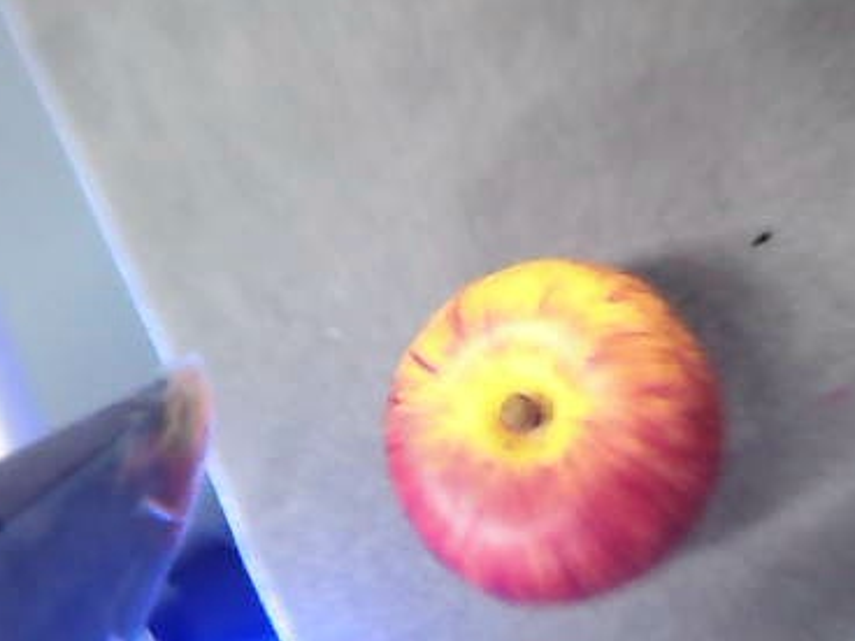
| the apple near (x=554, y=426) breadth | 7 cm. |
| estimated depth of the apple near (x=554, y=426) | 20 cm. |
